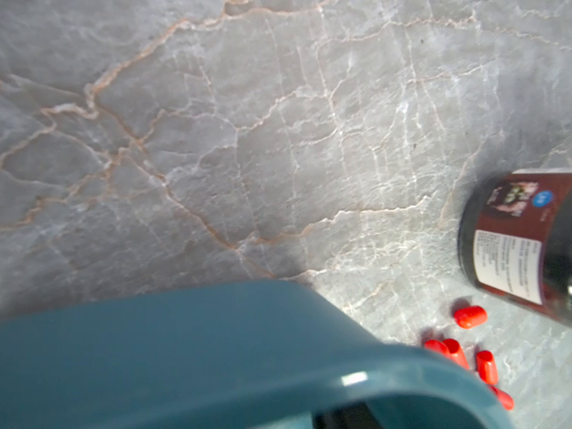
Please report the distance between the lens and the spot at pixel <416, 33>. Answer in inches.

About 4.4 in

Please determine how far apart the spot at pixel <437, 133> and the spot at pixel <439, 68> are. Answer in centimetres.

About 2.8 cm

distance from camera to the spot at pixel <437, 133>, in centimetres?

About 12.4 cm

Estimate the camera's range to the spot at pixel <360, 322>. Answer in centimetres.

About 12.3 cm

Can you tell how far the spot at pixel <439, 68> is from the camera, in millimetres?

About 119 mm

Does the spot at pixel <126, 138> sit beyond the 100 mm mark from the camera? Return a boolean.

False

